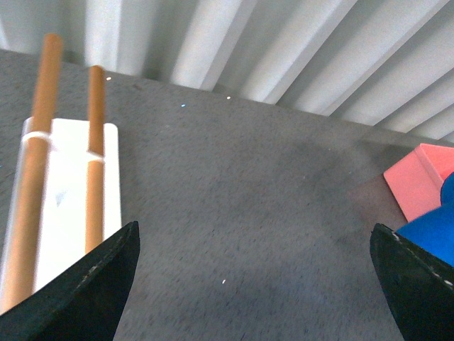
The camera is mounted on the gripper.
Counting only the direction the gripper points, the white tray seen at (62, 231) is ahead of the jaw tips by 16 cm.
With respect to the gripper tips, the lateral displacement of the white tray is 19 cm to the left.
